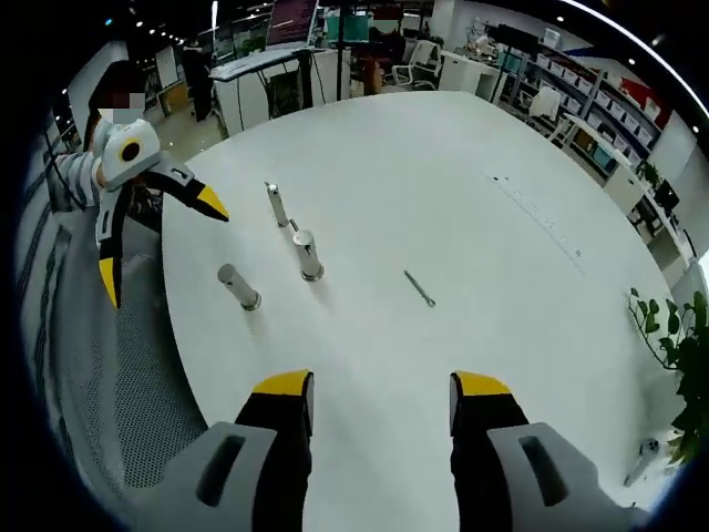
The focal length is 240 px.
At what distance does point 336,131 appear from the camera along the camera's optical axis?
43.5 centimetres

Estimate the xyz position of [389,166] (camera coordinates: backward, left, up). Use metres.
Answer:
(-0.374, -0.033, 0.178)

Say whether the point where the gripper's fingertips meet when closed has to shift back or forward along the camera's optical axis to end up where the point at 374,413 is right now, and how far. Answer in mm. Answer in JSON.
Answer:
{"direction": "forward", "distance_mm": 67}

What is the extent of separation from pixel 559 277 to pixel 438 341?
0.806 ft

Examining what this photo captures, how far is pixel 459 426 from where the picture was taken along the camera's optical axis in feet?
0.229

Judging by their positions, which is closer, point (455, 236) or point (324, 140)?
point (455, 236)

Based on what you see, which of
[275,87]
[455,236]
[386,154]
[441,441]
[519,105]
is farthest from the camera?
[519,105]

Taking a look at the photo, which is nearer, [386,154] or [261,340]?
[261,340]

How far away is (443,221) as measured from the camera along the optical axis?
0.318 meters

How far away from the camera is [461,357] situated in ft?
0.734

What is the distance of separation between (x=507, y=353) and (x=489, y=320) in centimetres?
4.6

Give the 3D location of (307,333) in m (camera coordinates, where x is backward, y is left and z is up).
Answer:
(-0.229, 0.064, -0.064)

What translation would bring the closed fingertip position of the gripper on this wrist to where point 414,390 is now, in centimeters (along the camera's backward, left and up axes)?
(-8.0, -4.0, -5.5)

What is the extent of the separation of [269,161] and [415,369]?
0.412m

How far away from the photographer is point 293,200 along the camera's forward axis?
322mm

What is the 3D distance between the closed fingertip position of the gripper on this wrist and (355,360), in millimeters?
98

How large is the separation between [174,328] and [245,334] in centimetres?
11.2

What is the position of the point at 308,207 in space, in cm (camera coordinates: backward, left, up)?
(-31.5, 8.7, 8.9)

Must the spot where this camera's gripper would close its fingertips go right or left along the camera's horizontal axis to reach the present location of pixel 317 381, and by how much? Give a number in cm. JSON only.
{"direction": "left", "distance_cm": 5.5}

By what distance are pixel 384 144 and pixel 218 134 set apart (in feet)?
8.057

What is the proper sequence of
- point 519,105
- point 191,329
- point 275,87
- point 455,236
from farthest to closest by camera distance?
1. point 519,105
2. point 275,87
3. point 455,236
4. point 191,329

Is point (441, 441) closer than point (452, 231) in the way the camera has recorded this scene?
Yes

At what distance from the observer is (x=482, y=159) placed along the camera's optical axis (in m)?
0.425

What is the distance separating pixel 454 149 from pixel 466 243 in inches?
10.34

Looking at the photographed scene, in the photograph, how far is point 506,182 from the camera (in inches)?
15.34

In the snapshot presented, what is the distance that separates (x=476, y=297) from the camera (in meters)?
0.260

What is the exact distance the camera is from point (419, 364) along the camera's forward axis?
0.720ft
